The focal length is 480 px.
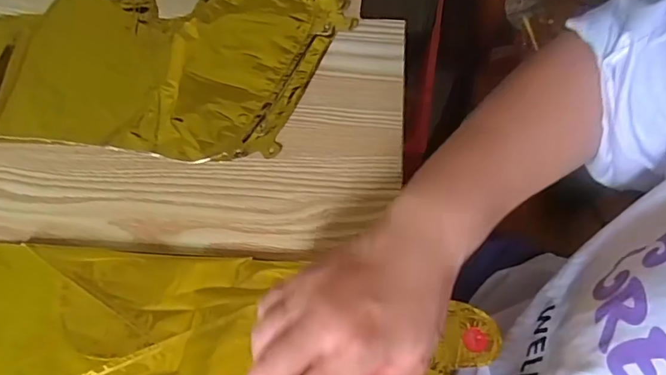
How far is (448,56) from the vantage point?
139.9cm

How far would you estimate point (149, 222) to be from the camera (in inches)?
14.45

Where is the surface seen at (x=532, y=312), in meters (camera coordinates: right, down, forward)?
(0.150, 0.095, 0.366)

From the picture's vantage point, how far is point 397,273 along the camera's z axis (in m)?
0.253

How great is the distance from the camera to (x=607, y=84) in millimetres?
312

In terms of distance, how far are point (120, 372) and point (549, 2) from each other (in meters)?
0.905

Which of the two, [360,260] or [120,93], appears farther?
[120,93]

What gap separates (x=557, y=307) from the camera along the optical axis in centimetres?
33.3

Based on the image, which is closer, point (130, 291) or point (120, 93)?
point (130, 291)

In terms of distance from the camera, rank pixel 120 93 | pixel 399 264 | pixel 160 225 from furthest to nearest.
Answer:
1. pixel 120 93
2. pixel 160 225
3. pixel 399 264

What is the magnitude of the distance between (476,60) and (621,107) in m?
1.076

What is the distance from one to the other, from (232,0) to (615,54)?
1.115ft

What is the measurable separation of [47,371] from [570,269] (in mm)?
367

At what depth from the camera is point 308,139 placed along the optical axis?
404 millimetres

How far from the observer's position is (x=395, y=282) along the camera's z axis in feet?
0.823

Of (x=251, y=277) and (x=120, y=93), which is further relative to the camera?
(x=120, y=93)

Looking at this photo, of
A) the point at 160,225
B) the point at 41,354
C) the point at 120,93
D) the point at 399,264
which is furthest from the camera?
the point at 120,93

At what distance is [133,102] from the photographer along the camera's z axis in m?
0.426

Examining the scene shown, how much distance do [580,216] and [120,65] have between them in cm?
50.2

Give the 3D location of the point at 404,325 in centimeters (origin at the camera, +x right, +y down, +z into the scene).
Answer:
(3.7, 7.2, 24.7)

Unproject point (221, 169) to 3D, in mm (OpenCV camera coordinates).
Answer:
(-91, -14, 391)

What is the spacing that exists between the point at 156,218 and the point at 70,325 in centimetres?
9.6

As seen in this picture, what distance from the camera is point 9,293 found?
13.21 inches
